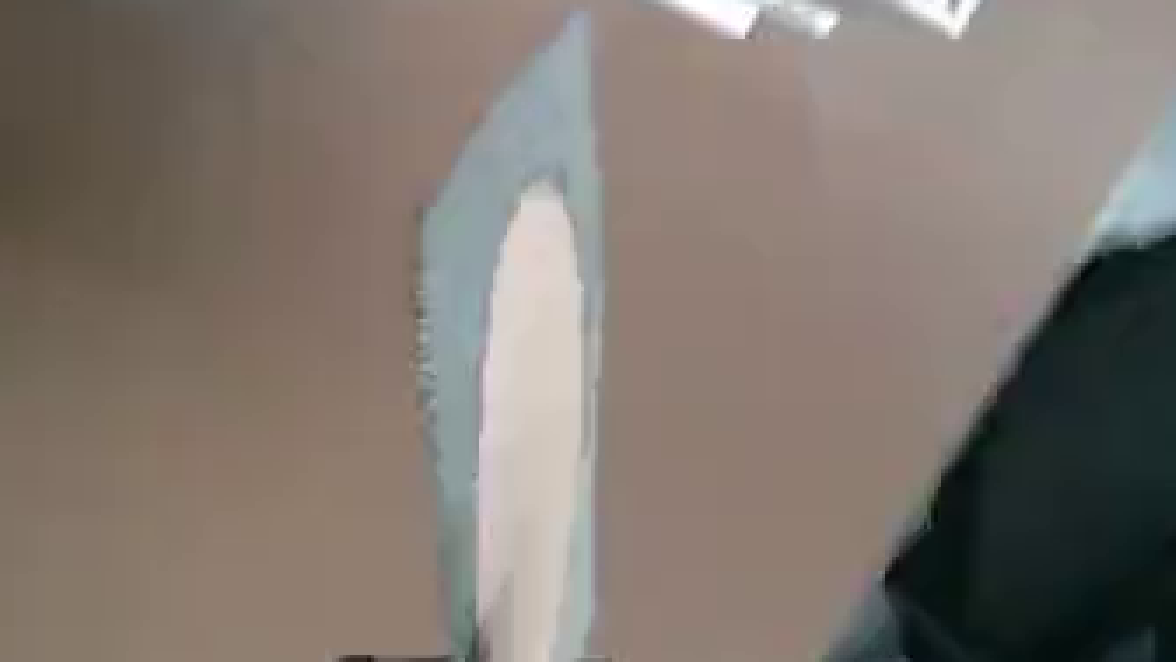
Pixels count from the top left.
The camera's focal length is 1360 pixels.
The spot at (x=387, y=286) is 0 inches above the work surface.
